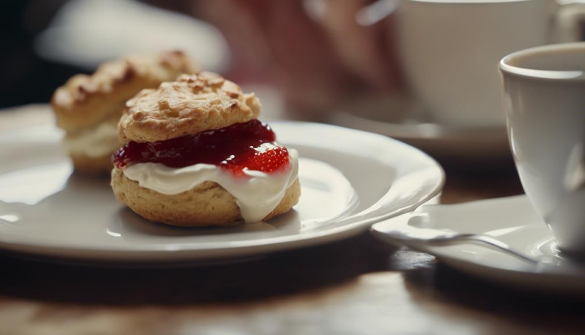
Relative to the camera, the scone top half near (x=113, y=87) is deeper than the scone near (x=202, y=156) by 0.088 m.
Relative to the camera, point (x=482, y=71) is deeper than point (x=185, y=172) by 0.149 m.
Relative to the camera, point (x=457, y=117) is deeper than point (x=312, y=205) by 0.134 m.
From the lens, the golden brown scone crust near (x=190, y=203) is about 0.428 m away.
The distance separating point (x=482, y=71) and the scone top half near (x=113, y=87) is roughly 0.181 m.
